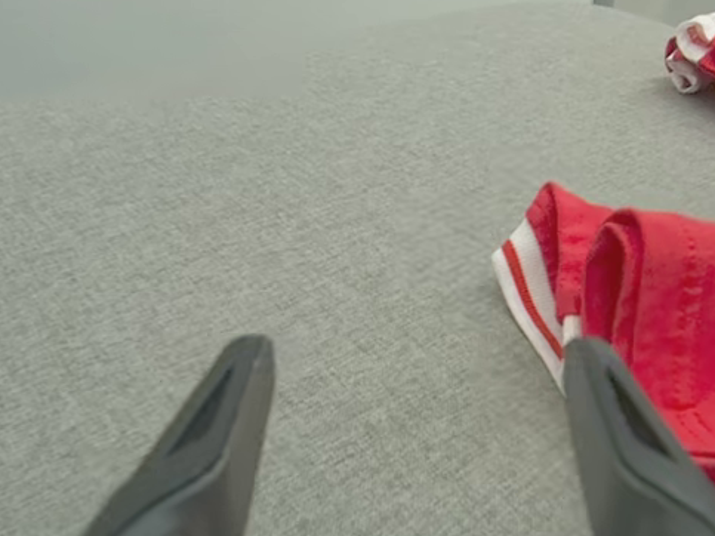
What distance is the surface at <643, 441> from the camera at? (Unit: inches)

3.3

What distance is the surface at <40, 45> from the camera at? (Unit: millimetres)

625

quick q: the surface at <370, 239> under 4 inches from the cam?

No.

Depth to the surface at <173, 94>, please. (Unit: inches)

13.3

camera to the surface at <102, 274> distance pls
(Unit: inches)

8.6

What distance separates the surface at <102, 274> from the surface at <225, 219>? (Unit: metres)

0.045

